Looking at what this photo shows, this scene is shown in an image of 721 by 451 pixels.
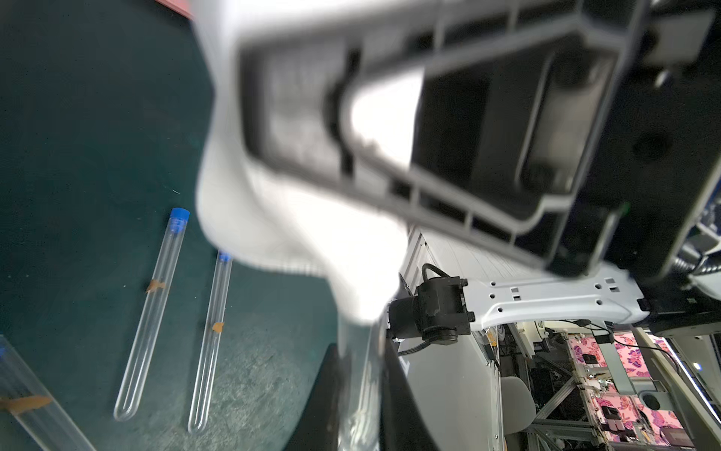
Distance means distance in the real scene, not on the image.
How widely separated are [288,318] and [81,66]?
31.0 centimetres

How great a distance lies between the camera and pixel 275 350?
0.28 m

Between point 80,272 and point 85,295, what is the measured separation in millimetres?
17

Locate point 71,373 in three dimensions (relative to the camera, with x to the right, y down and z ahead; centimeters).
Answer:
(-19.3, 9.9, 17.1)

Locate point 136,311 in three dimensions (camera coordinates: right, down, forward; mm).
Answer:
(-180, 71, 206)

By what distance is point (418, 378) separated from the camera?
0.47m

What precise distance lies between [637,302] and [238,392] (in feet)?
1.47

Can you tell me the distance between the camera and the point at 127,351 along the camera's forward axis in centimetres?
19.5

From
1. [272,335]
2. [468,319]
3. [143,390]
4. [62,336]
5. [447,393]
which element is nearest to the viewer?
[62,336]

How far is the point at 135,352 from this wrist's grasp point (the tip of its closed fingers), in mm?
207

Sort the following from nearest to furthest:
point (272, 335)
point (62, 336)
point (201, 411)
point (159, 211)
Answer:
point (62, 336) < point (201, 411) < point (159, 211) < point (272, 335)

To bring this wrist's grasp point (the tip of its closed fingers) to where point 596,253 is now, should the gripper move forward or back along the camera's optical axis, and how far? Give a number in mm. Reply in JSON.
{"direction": "back", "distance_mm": 30}

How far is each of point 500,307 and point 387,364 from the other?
0.34m

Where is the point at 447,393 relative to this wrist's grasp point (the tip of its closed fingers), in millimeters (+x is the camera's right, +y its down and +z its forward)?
(190, 295, 436)

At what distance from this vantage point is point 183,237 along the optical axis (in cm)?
25.1

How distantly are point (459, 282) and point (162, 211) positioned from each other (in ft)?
1.25

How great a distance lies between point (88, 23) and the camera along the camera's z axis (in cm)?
25.0

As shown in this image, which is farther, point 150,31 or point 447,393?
point 447,393

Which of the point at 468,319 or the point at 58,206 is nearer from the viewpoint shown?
the point at 58,206

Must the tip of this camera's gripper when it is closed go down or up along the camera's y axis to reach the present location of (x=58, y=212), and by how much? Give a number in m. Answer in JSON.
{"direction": "up", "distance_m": 0.054}

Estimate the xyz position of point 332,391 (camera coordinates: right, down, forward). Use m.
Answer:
(-0.007, 0.046, 0.071)

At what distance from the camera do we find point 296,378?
11.44 inches

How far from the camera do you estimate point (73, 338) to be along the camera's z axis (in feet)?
0.58

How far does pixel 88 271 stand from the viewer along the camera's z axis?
193 mm

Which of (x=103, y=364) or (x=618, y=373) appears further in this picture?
(x=618, y=373)

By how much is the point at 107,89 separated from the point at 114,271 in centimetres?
16.8

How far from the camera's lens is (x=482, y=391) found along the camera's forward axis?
2.212 feet
